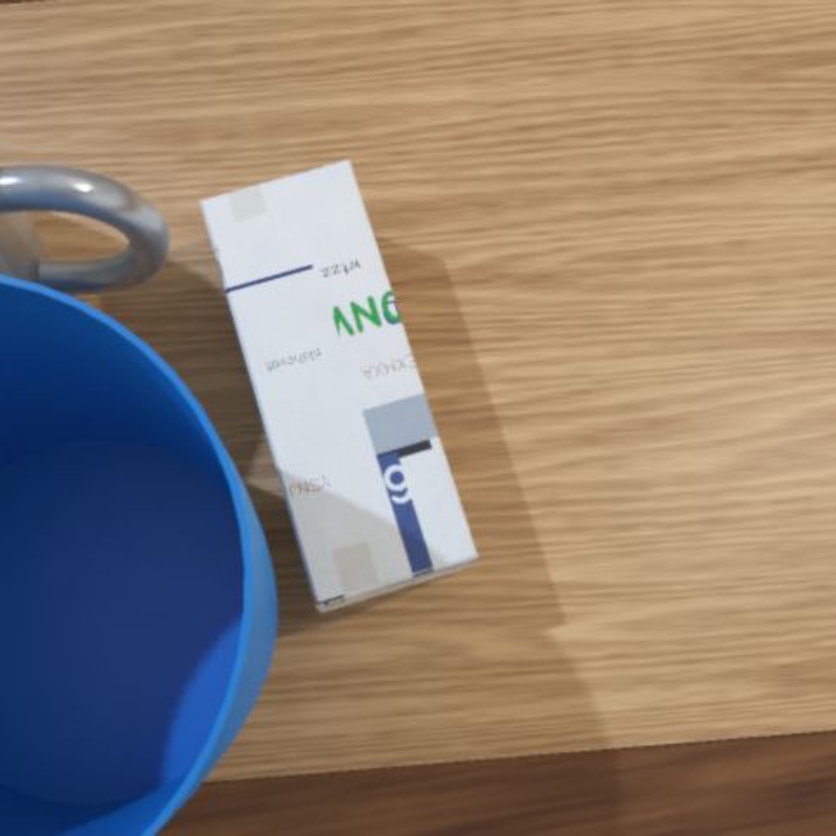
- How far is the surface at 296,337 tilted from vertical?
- Around 90°.
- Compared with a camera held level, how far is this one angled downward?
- Around 77°.
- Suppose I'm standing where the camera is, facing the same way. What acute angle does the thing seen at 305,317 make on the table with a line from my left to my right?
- Around 73°.
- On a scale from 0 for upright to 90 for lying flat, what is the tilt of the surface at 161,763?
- Around 90°.
